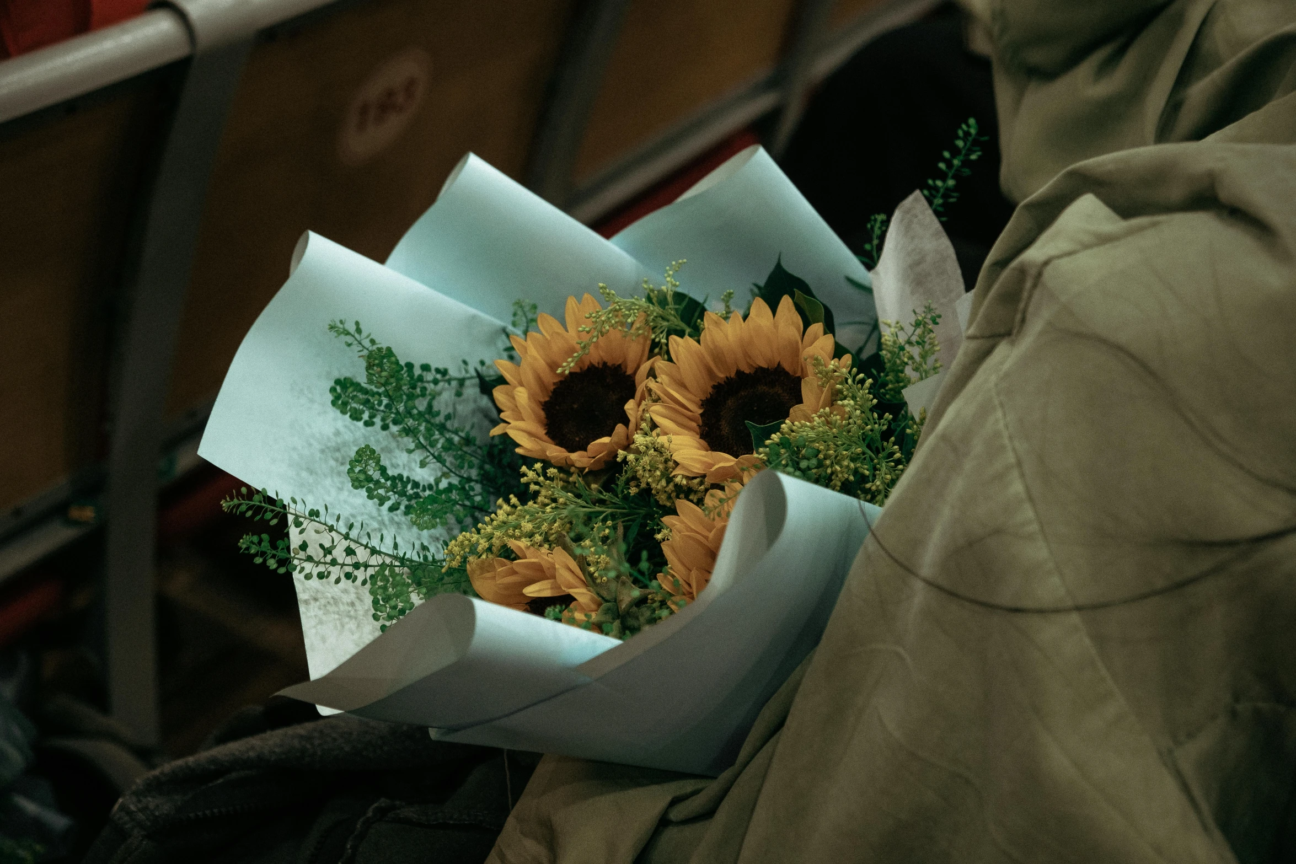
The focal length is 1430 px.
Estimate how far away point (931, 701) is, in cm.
59.0
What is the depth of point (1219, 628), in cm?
55.0
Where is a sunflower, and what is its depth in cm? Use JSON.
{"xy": [736, 386], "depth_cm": 77.1}
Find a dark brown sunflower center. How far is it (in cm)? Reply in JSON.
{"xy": [746, 407], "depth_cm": 76.4}
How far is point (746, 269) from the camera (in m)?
0.84
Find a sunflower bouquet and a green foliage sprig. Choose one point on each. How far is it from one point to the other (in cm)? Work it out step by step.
Sunflower bouquet: pixel (583, 459), depth ≈ 76.7 cm
Green foliage sprig: pixel (345, 553), depth ≈ 75.9 cm
Offset across the image ≈ 13.6 cm
Depth offset = 76.7 − 75.9 = 0.8 cm
Straight-line distance = √(offset across the image² + depth offset²) = √(13.6² + 0.8²) = 13.6 cm
